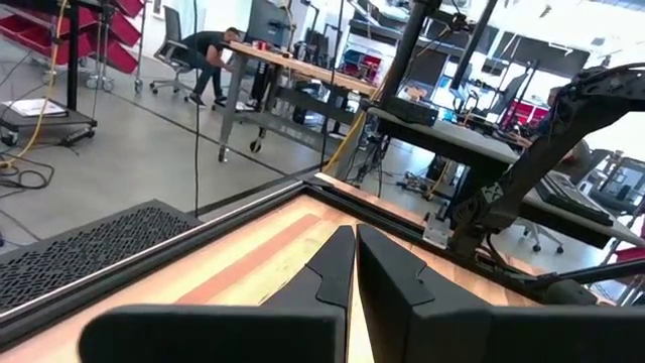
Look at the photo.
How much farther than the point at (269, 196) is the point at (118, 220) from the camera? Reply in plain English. The offset in depth of the point at (118, 220) relative to the point at (269, 196) is 6.7 in.
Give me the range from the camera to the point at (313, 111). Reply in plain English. The point at (313, 111) sits 130.1 in from the camera.
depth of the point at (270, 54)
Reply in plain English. From where the picture was taken, the point at (270, 54) is about 99.4 in away.
